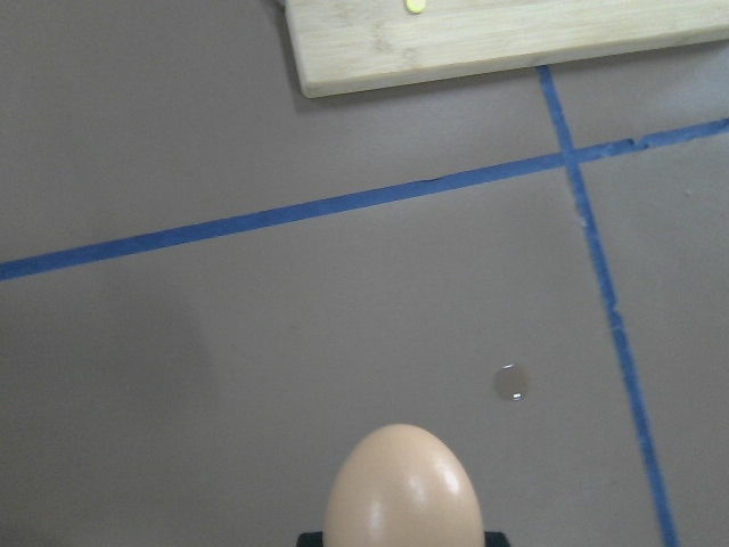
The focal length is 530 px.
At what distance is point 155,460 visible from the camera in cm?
28.8

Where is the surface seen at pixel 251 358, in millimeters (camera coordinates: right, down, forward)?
(-65, 47, 304)

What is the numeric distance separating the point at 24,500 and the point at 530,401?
0.29 meters

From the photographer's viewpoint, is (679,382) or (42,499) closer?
(42,499)

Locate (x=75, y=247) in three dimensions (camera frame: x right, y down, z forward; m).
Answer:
(-0.163, -0.016, 0.299)

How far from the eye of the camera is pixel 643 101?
37.0 cm

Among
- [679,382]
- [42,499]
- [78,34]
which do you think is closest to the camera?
[42,499]

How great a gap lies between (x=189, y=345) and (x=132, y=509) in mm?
91

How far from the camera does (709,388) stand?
34.5cm

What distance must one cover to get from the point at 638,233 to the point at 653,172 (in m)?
0.04

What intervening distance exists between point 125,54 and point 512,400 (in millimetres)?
315

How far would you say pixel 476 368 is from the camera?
32.4 centimetres

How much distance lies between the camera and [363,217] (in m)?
0.33

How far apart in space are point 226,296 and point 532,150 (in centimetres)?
21.8

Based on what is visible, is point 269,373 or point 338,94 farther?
point 338,94

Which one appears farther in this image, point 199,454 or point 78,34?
point 78,34

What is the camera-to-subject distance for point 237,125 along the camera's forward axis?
1.062 feet

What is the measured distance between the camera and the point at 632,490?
0.33 meters

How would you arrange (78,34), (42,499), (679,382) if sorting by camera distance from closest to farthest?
(42,499)
(78,34)
(679,382)

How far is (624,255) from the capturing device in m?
0.35

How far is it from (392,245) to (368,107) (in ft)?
0.30

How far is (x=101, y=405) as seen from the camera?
0.29 metres

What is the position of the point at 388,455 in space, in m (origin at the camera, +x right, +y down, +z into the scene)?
(0.007, 0.053, 0.158)
